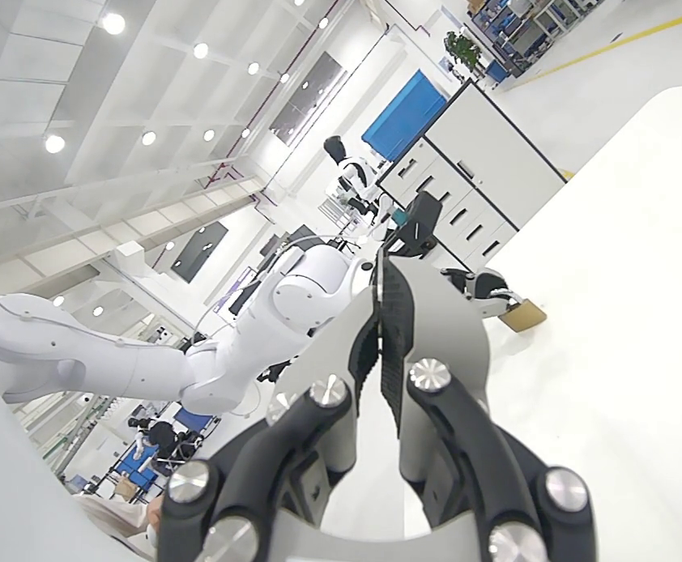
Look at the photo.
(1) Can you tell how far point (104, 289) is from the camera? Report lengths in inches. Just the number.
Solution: 209
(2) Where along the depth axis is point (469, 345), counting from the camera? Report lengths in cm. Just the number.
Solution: 10
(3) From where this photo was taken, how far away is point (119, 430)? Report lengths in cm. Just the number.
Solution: 504
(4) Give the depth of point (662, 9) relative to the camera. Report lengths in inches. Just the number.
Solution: 111
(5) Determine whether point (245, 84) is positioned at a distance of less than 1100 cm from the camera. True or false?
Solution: True.
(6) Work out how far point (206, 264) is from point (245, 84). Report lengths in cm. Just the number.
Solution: 278
